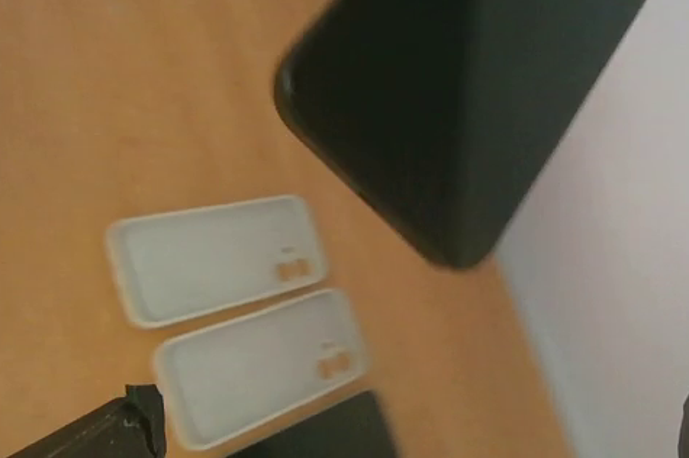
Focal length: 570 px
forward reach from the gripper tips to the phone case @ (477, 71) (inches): 2.9
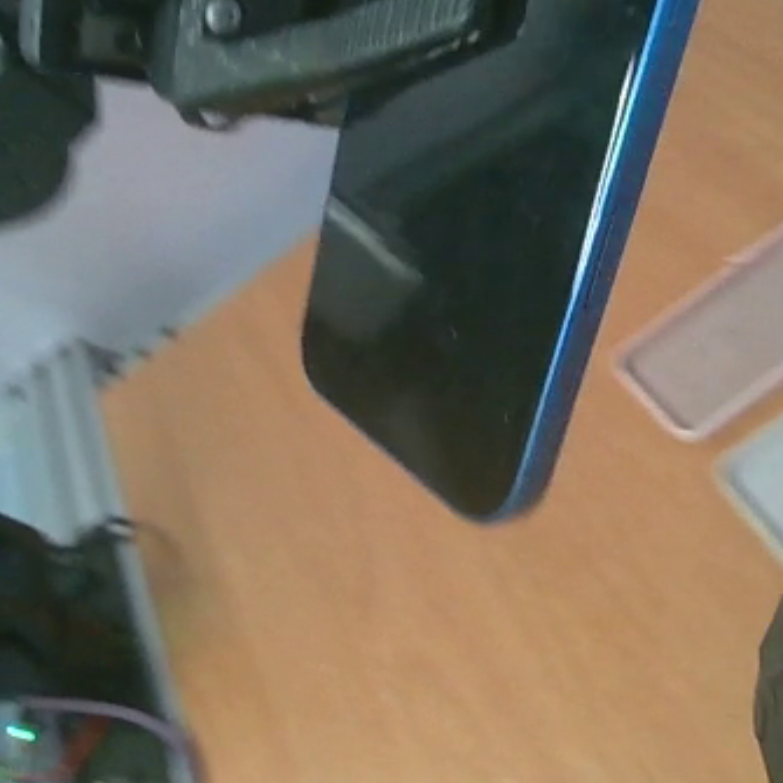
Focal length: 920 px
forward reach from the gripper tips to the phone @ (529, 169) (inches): 2.8
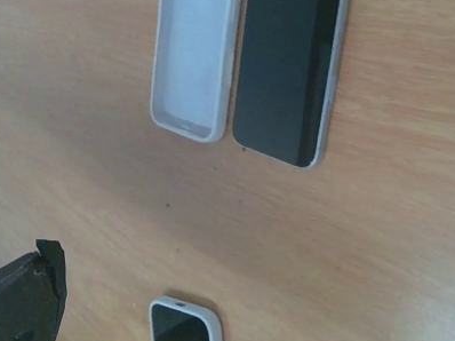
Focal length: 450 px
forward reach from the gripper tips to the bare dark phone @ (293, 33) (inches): 7.5
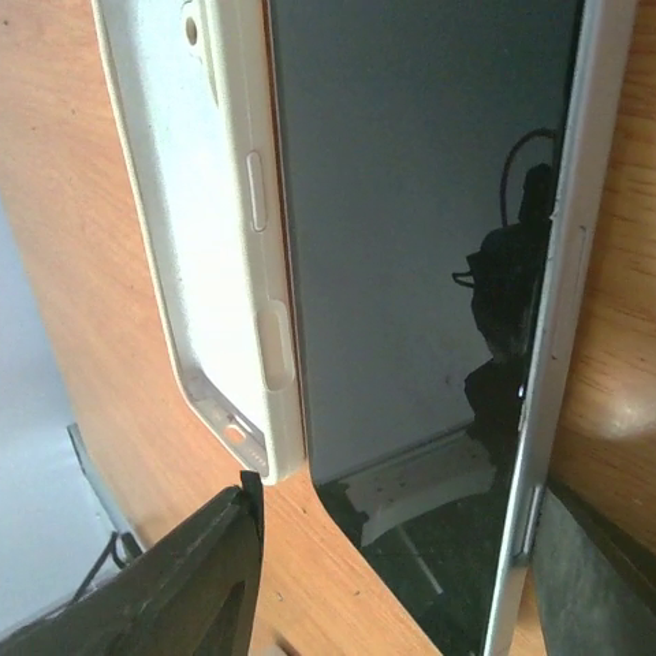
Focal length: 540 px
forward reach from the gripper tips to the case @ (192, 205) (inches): 3.5
